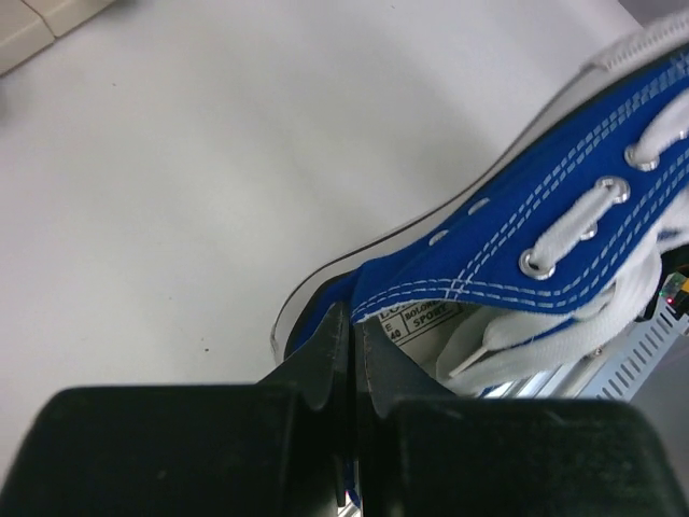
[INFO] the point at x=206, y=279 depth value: 13.1 inches
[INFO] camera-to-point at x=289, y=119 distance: 15.2 inches
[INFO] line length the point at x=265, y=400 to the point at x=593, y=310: 4.6 inches
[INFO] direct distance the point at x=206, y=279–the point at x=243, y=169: 4.0 inches
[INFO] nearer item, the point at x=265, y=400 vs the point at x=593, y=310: the point at x=265, y=400
